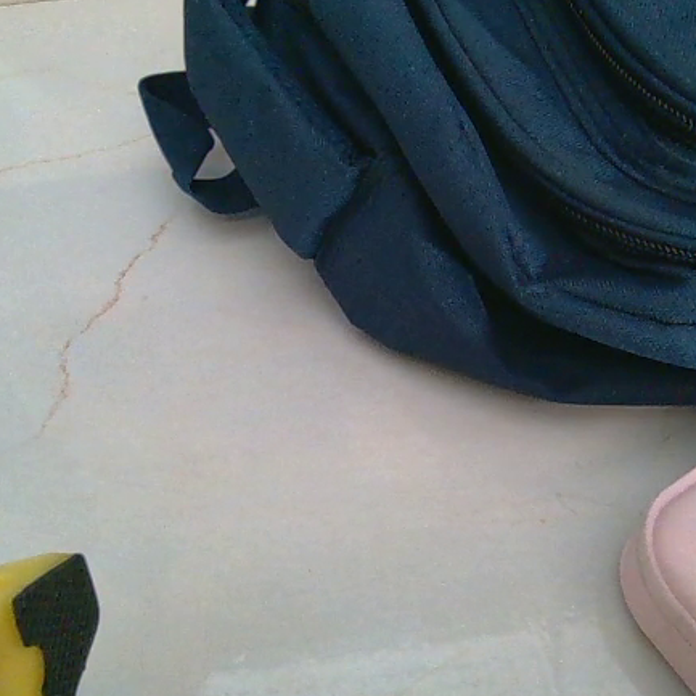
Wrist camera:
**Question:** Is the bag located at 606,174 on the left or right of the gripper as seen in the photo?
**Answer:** Right.

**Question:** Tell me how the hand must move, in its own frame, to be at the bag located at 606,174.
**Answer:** Right: 4.5 cm; up: 4.6 cm; forward: 7.5 cm.

